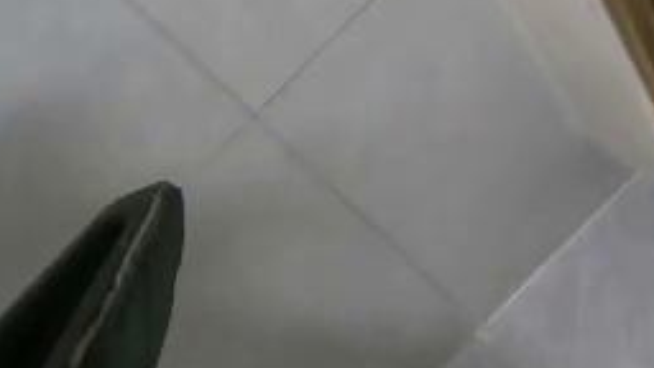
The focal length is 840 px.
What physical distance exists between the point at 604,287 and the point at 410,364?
211 millimetres

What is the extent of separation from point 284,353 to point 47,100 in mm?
321

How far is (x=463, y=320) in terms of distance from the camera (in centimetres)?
82.9

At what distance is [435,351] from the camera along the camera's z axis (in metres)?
0.840

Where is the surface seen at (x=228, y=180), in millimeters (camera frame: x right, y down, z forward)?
(-71, -2, 644)

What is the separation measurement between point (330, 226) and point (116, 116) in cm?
20.1

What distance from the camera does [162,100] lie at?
1.940 feet

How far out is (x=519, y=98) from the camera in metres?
0.701

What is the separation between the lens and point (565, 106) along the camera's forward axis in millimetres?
719

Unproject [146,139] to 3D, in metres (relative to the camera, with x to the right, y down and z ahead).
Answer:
(-0.122, -0.030, 0.603)

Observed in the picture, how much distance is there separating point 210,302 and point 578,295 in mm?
368

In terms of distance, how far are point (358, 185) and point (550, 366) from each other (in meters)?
0.285

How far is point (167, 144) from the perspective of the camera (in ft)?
2.004

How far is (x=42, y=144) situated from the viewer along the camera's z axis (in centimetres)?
58.2

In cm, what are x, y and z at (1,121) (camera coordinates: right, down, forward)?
(-20.3, -3.9, 56.5)

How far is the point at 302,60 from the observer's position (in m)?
0.613

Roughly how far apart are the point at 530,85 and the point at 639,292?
0.241 meters

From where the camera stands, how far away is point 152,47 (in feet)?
1.864
